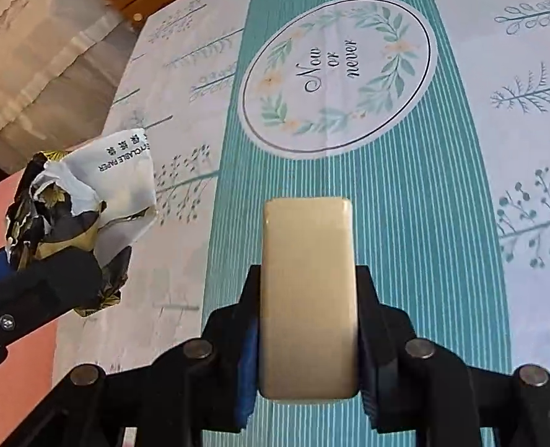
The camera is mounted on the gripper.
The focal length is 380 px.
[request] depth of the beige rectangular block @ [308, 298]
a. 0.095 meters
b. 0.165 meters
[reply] a.
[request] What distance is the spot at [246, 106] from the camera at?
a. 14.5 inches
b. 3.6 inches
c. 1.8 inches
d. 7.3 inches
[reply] a.
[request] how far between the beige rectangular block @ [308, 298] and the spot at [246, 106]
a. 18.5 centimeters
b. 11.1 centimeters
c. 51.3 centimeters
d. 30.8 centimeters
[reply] d.
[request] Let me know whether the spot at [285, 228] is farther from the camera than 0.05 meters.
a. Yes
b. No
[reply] a.
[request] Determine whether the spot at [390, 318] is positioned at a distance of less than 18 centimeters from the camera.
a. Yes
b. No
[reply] a.
